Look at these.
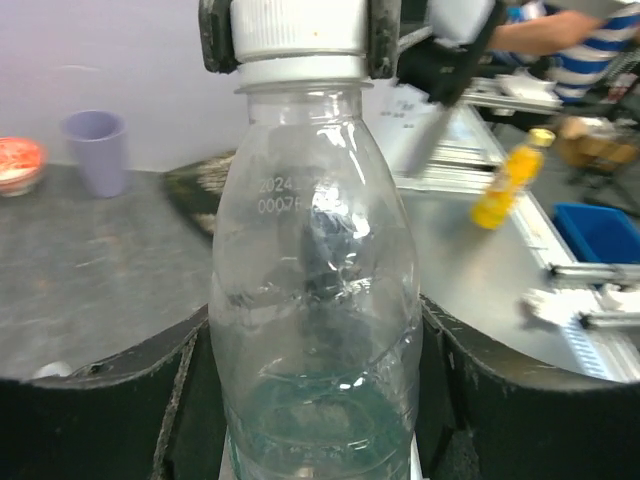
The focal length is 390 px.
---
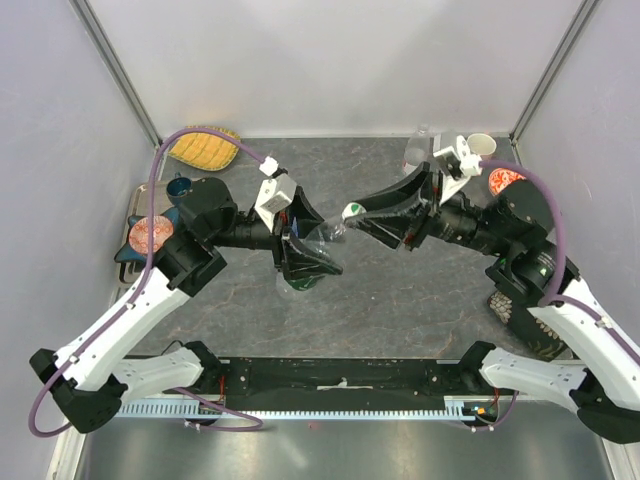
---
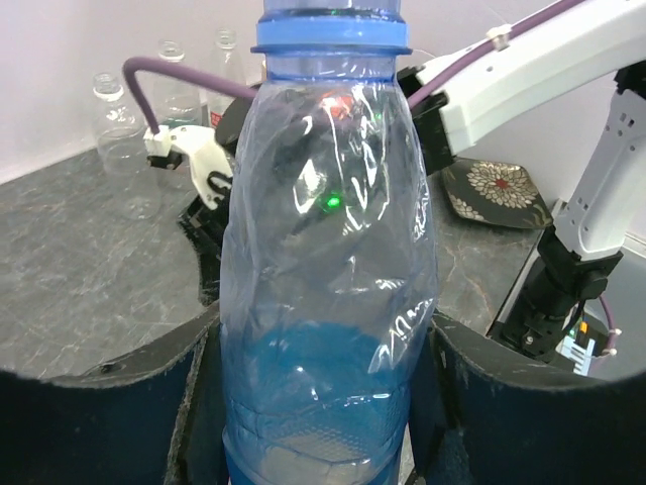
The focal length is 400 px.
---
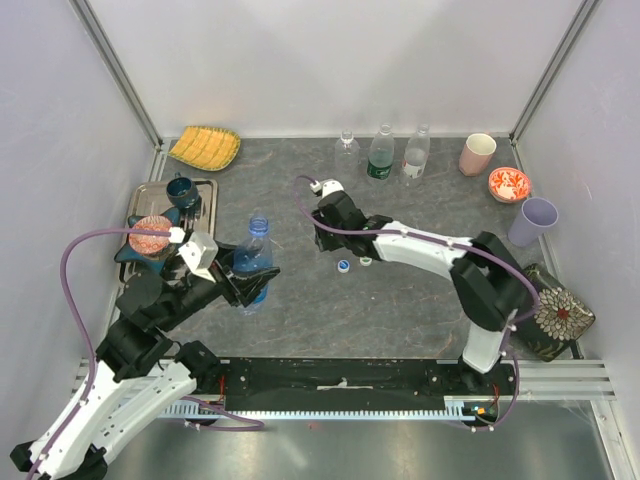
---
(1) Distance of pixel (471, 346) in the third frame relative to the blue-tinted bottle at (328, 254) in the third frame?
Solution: about 4.0 centimetres
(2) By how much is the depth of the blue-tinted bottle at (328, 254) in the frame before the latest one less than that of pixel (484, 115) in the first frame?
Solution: 119.2 centimetres
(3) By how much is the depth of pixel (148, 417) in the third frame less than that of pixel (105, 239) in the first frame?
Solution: 56.3 centimetres
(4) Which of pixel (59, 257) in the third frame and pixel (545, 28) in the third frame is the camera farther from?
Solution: pixel (59, 257) in the third frame
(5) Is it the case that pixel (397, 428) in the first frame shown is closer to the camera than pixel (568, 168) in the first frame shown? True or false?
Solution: true
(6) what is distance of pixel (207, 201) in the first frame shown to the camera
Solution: about 70.7 centimetres
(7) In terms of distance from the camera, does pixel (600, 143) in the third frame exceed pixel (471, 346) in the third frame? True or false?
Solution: true
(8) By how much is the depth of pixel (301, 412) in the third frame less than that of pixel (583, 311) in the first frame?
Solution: 63.3 centimetres
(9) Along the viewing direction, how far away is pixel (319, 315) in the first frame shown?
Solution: about 8.4 centimetres
